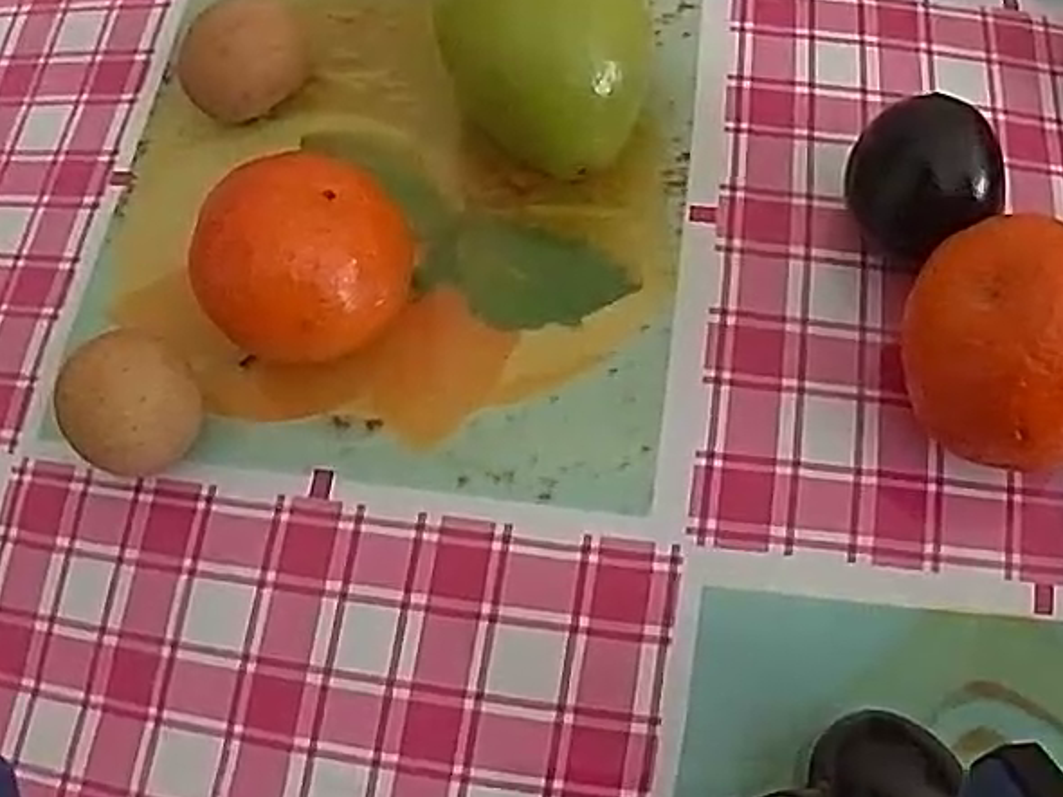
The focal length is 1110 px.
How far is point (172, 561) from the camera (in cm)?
18.7
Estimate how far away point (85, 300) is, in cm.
20.9
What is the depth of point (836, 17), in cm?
21.1
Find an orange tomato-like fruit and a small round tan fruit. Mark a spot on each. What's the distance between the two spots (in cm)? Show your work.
Orange tomato-like fruit: pixel (1022, 347), depth ~ 14.8 cm
Small round tan fruit: pixel (130, 412), depth ~ 17.6 cm
Gap across the image ~ 13.7 cm
Depth gap = 17.6 - 14.8 = 2.8 cm
Straight-line distance = sqrt(gap across the image**2 + depth gap**2) = sqrt(13.7**2 + 2.8**2) = 14.0 cm
